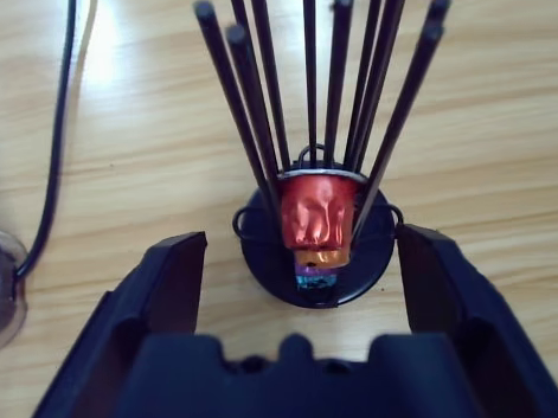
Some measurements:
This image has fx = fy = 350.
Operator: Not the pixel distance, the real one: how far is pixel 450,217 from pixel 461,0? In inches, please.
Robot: Roughly 8.0 inches
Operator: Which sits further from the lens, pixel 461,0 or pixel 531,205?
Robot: Pixel 461,0
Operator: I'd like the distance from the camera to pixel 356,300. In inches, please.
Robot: Roughly 9.4 inches
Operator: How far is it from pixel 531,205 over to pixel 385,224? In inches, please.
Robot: Roughly 4.3 inches
